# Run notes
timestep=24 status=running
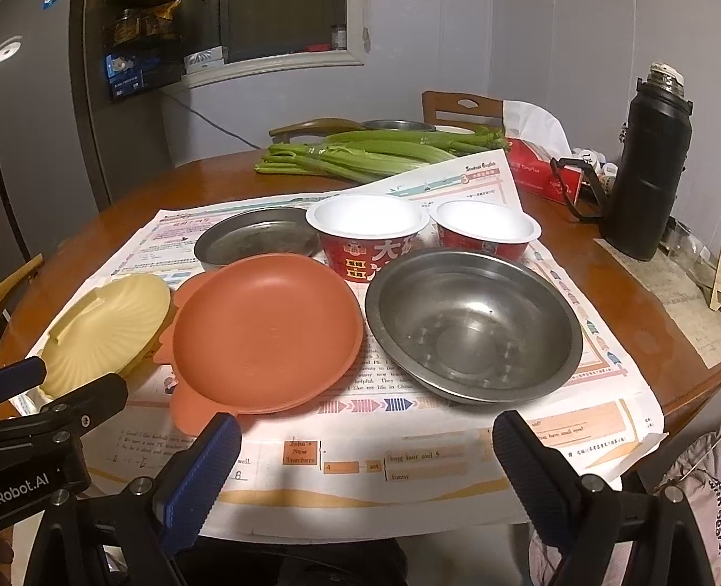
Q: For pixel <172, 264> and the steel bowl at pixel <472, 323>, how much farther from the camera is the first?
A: Depth difference is 3.4 inches.
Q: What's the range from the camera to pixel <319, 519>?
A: Around 5.3 inches.
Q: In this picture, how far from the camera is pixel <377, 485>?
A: It's about 5.9 inches away.
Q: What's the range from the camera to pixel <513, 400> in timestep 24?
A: Roughly 5.8 inches from the viewpoint.
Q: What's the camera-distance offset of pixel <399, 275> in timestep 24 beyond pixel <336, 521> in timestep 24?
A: Pixel <399, 275> in timestep 24 is farther by 4.0 inches.
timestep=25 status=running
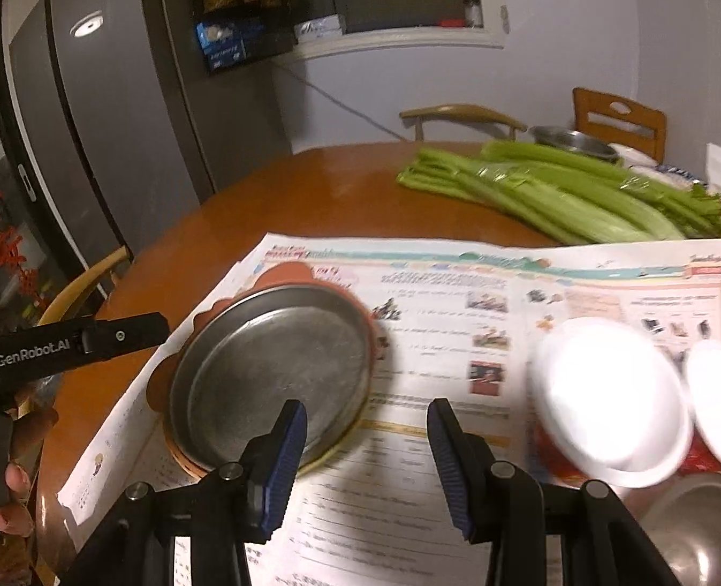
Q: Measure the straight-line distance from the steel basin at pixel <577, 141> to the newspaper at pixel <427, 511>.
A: Roughly 24.6 inches.
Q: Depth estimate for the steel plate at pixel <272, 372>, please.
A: 8.1 inches or so.
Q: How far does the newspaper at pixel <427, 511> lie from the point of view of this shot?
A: Its depth is about 5.7 inches.
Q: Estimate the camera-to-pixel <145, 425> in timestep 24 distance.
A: Looks like 6.7 inches.
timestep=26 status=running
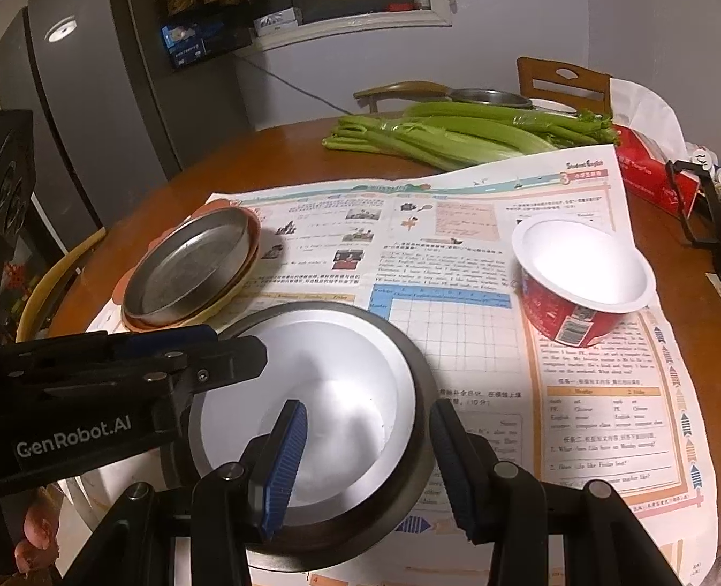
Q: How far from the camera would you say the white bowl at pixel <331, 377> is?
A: The camera is 7.1 inches from the white bowl at pixel <331, 377>.
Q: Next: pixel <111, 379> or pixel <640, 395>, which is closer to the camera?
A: It looks like pixel <111, 379> is nearer.
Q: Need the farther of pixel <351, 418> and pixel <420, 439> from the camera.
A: Pixel <351, 418> is further away.
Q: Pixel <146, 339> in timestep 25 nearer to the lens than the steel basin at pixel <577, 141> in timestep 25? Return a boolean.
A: true
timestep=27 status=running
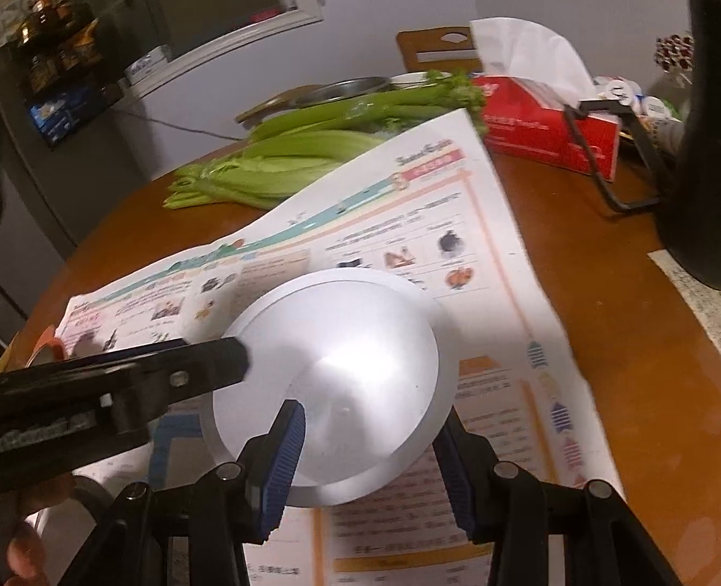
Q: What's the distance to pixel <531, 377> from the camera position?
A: About 5.9 inches from the camera.
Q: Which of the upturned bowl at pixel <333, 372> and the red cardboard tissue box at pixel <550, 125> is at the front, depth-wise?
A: Closer: the upturned bowl
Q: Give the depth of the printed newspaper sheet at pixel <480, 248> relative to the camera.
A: Depth: 8.5 inches.
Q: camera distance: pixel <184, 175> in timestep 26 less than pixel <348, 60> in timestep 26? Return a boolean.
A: true
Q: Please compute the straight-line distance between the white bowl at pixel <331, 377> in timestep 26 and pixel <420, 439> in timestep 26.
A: Best guess: 2.7 inches.
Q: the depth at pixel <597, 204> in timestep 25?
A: 11.0 inches, roughly.
